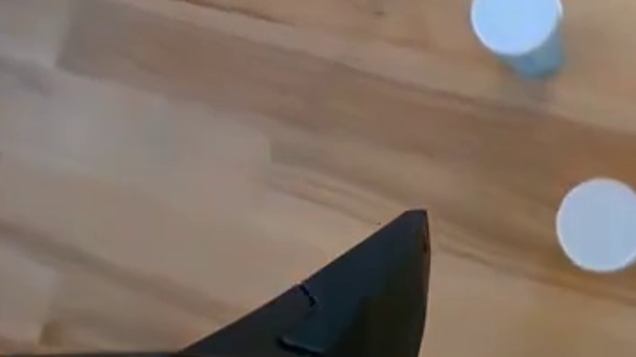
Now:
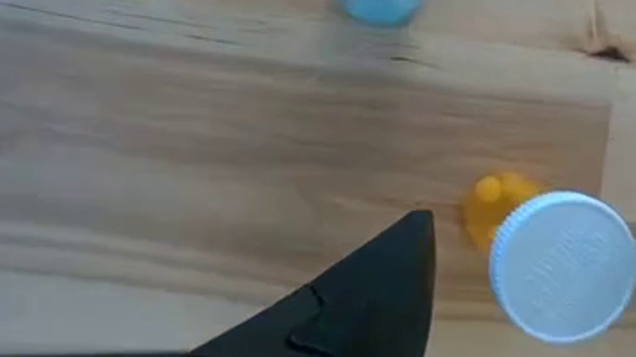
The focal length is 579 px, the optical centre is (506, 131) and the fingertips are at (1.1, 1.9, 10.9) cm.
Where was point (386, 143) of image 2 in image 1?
[529, 155]
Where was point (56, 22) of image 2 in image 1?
[355, 64]
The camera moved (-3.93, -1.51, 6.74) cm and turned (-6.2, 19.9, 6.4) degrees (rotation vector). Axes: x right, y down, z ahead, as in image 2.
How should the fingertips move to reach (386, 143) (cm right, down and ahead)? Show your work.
Match in image 1: (529, 155)
Lens distortion: small
Corrected for the turn = (529, 155) rotated by (6.2, -19.9, -6.4) degrees = (321, 100)
Shift in x = 321 - 386 = -65 px
Pixels from centre = 321 - 506 = -185 px
Depth = (focal length · move right - pixels from centre · move ahead) / shift = (579 · (-3.93) - (-185) · 6.74) / (-65) = (-2275.47 - (-1246.9)) / (-65) = -1028.57 / (-65) = 15.8 cm
Right of the camera = (x - centre x) · depth / focal length = (386 - 506) · 15.8 / 579 = -3.3 cm
Down from the camera = (y - centre y) · depth / focal length = (143 - 131) · 15.8 / 579 = 0.3 cm
Offset = (right, down, depth) - fingertips = (-3.3, 0.3, 15.8) - (1.1, 1.9, 10.9) = (-4.4, -1.6, 4.9) cm
Between the fingers? no
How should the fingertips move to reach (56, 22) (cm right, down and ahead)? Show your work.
Match in image 1: (355, 64)
Lens distortion: small, but the point shifts too little to triangulate reliably
Estimated depth ≈ 13.7 cm
Right of the camera ≈ -10.8 cm
Down from the camera ≈ -2.6 cm
Offset = (right, down, depth) - fingertips = (-10.8, -2.6, 13.7) - (1.1, 1.9, 10.9) = (-11.9, -4.5, 2.8) cm
Between the fingers? no
